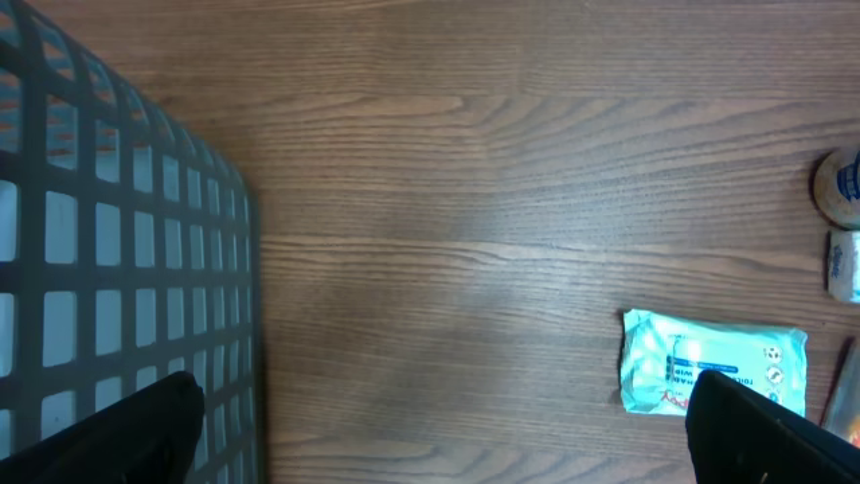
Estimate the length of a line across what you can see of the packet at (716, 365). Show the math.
True size ≈ 12.6 cm
Edge pixels: (623, 360), (805, 371)
Size in pixels = √((805 - 623)² + (371 - 360)²) = 182 px
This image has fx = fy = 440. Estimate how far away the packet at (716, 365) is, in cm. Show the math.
Depth = focal length · true size / size in pixels = 440 · 12.6 / 182 = 30.5 cm
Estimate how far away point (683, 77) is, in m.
0.350
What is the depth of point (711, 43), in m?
0.350
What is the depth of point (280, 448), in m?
0.355
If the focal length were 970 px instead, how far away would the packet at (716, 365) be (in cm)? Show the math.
Depth = focal length · true size / size in pixels = 970 · 12.6 / 182 = 67.2 cm
